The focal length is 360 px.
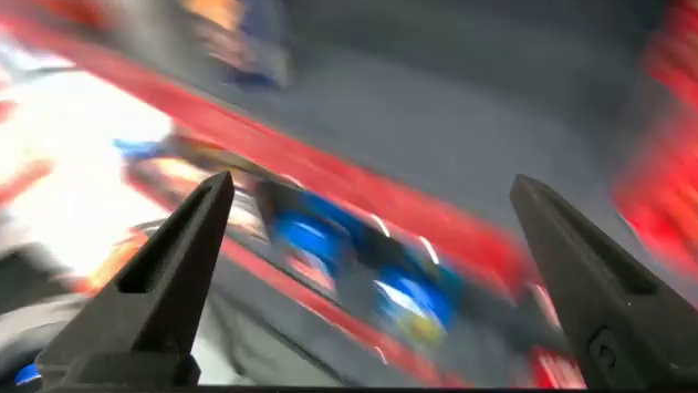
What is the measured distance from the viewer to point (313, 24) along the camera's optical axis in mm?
451

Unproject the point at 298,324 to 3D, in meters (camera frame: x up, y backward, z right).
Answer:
(-0.392, -1.104, -0.155)

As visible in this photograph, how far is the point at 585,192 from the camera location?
27.7 centimetres

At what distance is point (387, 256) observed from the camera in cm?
71.1

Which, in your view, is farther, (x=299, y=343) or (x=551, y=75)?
(x=299, y=343)

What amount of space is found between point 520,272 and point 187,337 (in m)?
0.234

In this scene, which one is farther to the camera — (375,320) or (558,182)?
(375,320)

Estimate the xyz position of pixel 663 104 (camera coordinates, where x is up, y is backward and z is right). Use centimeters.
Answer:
(8.5, -33.1, 29.2)

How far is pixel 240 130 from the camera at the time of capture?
355 mm

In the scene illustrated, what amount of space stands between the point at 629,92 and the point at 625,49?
2.81 inches

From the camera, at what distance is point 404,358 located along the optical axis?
630 mm

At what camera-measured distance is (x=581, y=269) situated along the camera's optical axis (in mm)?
85

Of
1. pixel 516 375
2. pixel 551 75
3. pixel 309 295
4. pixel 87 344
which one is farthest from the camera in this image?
pixel 309 295

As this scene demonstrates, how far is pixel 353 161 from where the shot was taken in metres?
0.310

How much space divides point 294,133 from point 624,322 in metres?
0.296

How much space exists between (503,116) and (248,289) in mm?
995

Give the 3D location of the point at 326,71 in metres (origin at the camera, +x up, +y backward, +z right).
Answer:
(0.136, -0.391, -0.024)

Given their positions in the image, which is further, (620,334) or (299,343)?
(299,343)

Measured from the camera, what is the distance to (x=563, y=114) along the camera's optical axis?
32.9 centimetres

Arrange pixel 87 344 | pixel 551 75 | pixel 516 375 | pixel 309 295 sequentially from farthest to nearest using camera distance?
pixel 309 295 → pixel 516 375 → pixel 551 75 → pixel 87 344

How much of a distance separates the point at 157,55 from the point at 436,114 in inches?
13.07

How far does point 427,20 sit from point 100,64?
0.411 m

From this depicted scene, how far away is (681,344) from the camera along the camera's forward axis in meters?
0.065
